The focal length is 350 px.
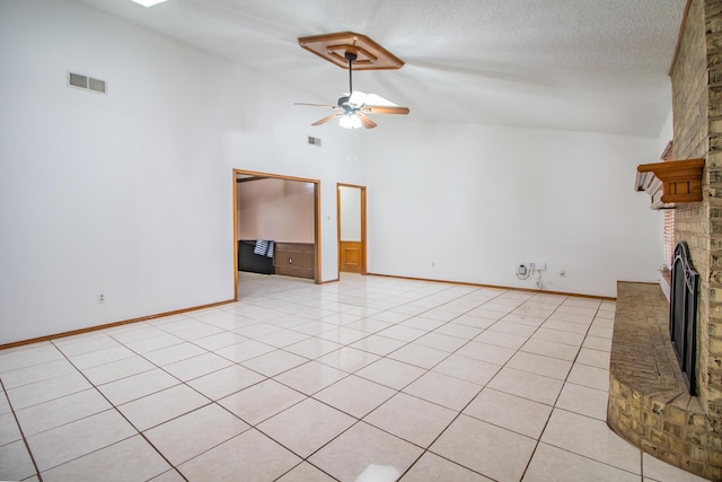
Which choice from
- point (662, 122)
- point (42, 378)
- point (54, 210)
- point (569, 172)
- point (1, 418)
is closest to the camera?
point (1, 418)

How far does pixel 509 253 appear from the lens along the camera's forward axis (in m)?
6.49

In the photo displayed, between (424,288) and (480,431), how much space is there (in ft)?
15.5

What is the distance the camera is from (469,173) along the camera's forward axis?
684 cm

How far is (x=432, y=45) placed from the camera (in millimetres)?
3441

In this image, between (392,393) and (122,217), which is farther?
(122,217)

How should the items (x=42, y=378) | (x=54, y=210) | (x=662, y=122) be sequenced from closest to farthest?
(x=42, y=378) < (x=54, y=210) < (x=662, y=122)

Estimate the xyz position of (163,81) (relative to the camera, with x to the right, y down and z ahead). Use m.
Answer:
(-2.59, -2.08, 4.57)

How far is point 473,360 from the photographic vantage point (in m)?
3.21

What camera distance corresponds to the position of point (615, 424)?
212 cm

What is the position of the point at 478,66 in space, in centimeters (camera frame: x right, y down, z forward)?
(124, -184, 368)

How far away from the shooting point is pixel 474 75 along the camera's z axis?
3.99m

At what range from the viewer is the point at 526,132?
6.21m

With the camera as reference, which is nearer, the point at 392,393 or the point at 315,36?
the point at 392,393

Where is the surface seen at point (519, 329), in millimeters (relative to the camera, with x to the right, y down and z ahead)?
(1909, 1060, 4195)

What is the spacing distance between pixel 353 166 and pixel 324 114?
1.33 m

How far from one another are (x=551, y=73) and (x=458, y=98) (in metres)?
1.78

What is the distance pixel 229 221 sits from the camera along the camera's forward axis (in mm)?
5434

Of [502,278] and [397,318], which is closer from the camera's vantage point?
[397,318]

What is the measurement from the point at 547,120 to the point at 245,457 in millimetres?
5799

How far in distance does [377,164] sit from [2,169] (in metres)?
6.14

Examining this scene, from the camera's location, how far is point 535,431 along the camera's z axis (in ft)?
6.98

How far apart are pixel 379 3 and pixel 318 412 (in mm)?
3246
